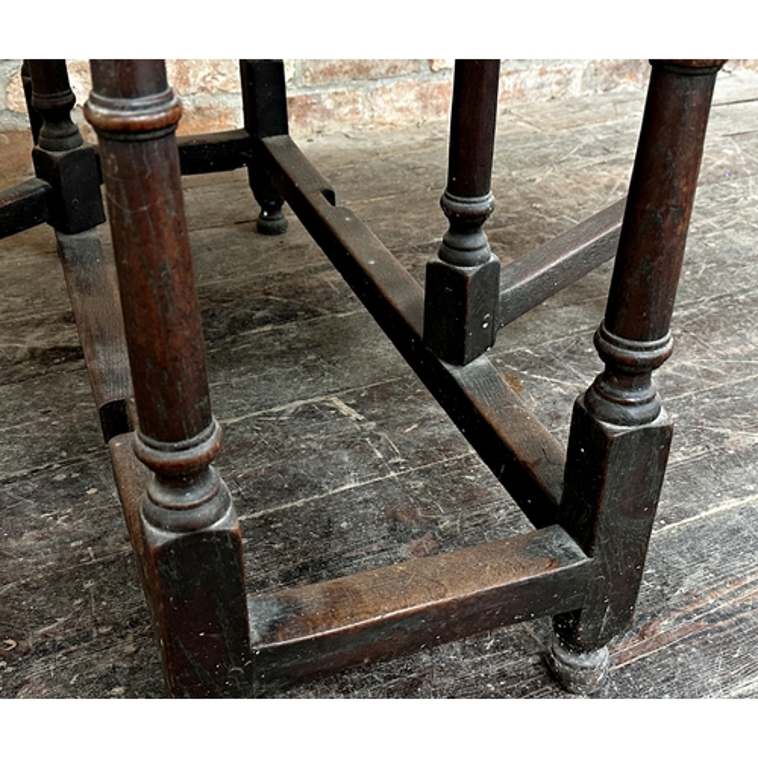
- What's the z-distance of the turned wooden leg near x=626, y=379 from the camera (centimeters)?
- Roughly 97.9 centimeters.
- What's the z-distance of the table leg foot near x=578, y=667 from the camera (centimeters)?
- Roughly 105.9 centimeters.
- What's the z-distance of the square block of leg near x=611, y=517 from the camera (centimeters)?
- Roughly 101.8 centimeters.
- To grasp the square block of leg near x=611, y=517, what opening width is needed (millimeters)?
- Probably around 62 millimeters.
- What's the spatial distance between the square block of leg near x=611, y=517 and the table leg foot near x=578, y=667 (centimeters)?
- It comes to 11.8 centimeters.
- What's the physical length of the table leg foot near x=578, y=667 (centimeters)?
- It measures roughly 4.4 centimeters.
